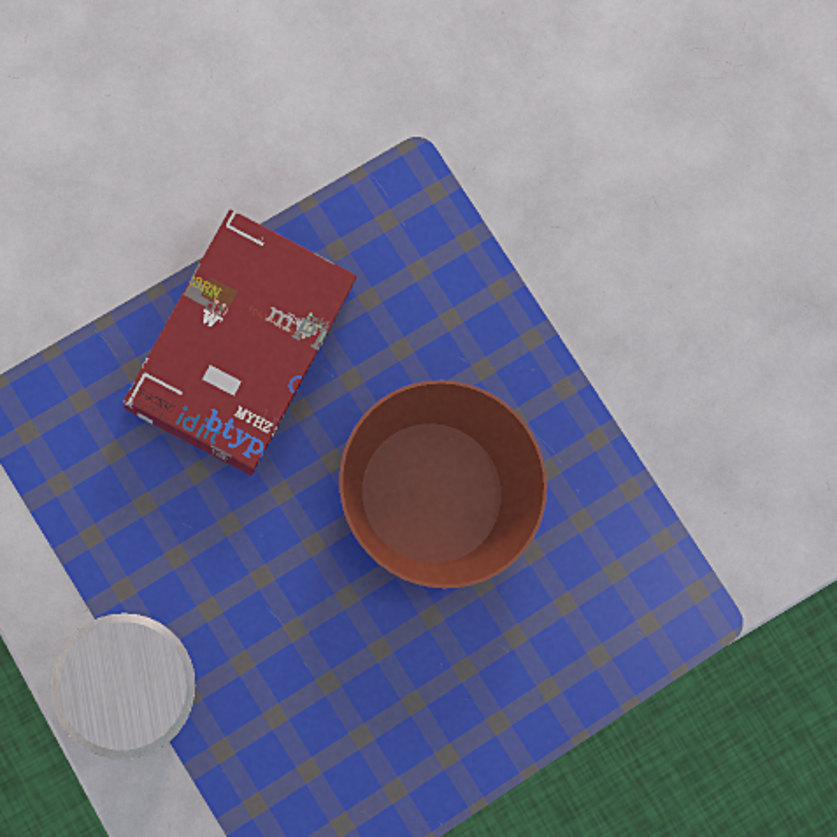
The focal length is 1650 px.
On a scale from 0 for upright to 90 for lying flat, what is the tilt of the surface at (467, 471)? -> 90°.
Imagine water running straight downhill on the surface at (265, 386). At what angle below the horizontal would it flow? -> 0°.
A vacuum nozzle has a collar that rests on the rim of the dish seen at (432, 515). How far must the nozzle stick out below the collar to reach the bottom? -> 4 centimetres.
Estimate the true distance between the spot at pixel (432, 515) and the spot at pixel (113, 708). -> 23 centimetres.
